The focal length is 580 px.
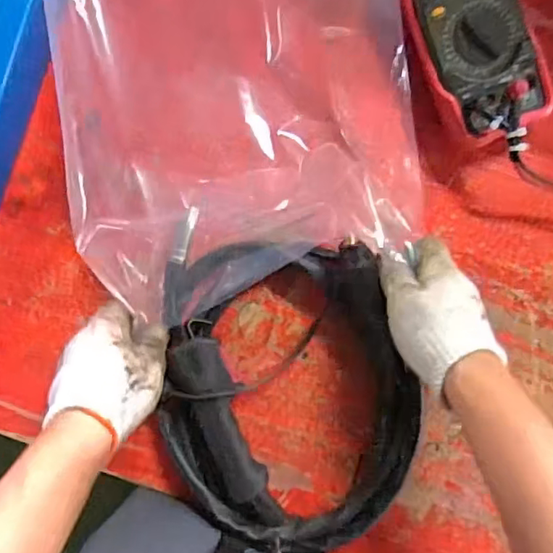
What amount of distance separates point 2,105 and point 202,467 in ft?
1.192

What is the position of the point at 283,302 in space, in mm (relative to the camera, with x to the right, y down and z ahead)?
(7, 25, 560)

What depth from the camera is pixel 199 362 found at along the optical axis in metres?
0.516

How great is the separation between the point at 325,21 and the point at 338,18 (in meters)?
0.012

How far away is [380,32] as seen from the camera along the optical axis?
54.3 cm

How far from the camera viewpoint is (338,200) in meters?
0.545

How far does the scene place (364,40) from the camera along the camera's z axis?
1.793 feet

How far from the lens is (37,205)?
53.9 cm

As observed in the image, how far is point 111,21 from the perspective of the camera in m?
0.534

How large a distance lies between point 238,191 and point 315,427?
240 millimetres

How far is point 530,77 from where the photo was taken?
1.679 feet

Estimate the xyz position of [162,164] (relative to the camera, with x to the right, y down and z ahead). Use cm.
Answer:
(-10.9, -10.7, 55.3)

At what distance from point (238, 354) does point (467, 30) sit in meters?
0.356

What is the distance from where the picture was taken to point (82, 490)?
15.45 inches

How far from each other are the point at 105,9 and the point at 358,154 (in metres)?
0.266

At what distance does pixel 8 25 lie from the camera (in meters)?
0.472

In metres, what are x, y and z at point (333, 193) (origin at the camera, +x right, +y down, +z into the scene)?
(0.053, -0.078, 0.546)

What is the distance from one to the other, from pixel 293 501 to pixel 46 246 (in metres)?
0.341
